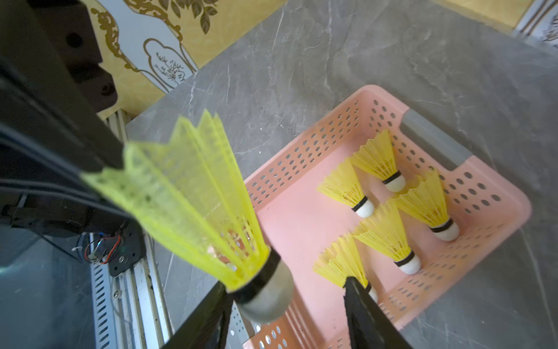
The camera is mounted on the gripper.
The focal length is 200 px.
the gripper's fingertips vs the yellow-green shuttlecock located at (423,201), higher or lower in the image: Lower.
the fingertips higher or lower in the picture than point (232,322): Higher.
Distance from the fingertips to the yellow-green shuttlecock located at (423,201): 221 mm.
